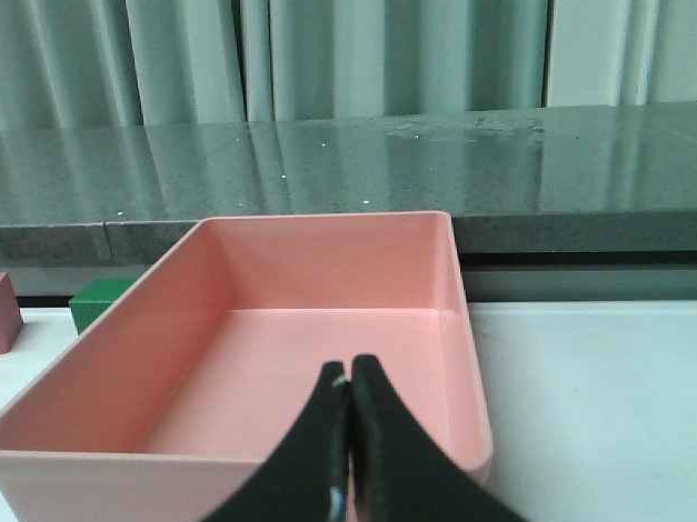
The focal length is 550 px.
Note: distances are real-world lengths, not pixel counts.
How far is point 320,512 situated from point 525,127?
3.025 ft

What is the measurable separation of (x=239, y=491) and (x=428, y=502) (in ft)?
0.077

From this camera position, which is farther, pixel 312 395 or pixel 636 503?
pixel 636 503

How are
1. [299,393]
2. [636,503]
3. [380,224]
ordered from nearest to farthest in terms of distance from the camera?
1. [636,503]
2. [299,393]
3. [380,224]

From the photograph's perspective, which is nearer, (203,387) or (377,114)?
(203,387)

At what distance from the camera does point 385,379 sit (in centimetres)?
10.0

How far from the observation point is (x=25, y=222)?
1.876ft

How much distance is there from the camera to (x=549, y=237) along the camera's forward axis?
20.36 inches

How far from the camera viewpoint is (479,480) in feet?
0.747

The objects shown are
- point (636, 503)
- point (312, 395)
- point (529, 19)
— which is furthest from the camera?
point (529, 19)

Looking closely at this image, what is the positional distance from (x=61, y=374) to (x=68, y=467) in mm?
85

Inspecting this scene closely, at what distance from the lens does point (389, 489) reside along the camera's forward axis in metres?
0.069

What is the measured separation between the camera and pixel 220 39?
1076 millimetres

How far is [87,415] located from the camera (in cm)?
33.6

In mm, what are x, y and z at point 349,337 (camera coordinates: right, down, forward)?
(1, 70, 505)

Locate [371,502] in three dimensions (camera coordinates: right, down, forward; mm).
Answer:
(3, 30, 69)

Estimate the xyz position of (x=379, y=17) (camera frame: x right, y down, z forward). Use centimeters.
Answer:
(5.9, -46.3, 103.5)

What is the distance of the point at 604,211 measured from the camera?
0.507m

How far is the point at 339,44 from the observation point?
1.110m

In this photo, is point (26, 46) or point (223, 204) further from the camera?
point (26, 46)

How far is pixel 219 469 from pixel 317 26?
102.8 centimetres

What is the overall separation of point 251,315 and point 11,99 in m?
0.988

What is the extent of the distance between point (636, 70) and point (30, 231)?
101.7 centimetres
